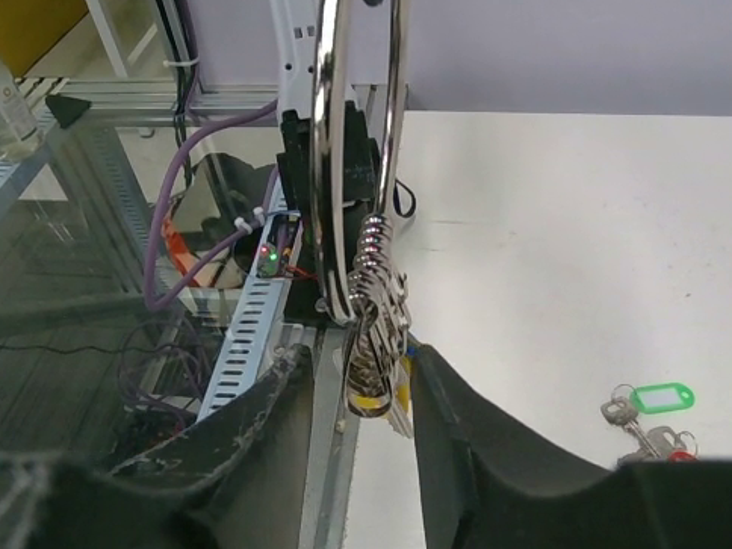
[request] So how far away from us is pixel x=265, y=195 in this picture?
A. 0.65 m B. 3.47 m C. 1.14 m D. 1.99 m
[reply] A. 0.65 m
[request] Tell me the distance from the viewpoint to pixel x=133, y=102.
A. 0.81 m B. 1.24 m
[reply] A. 0.81 m
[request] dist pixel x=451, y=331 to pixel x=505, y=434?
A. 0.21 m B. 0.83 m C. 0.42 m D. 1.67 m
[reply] C. 0.42 m
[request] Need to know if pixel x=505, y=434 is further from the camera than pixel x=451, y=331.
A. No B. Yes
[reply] A. No
